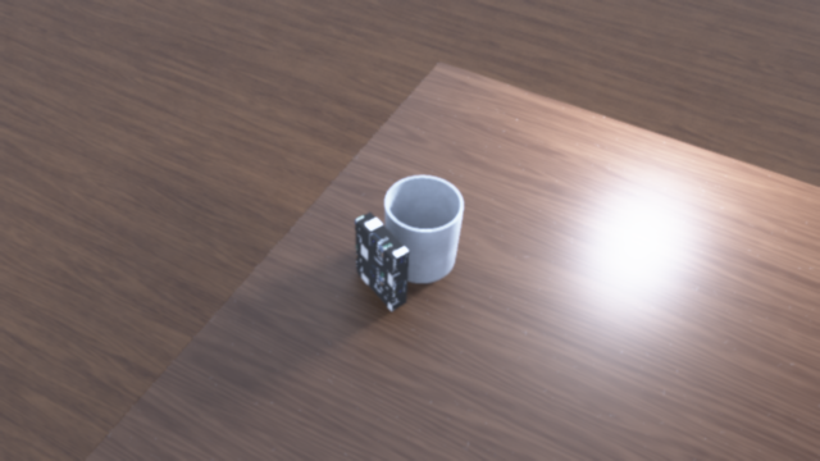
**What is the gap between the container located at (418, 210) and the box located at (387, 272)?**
1.7 centimeters

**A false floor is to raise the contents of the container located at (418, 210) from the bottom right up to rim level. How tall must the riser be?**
11.4 centimeters

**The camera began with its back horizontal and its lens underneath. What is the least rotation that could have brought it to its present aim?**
42°

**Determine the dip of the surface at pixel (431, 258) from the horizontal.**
89°

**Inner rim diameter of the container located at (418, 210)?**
10.9 centimeters

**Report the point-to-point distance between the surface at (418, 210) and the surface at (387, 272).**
16.5 centimeters

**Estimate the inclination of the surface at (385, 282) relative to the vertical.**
0°

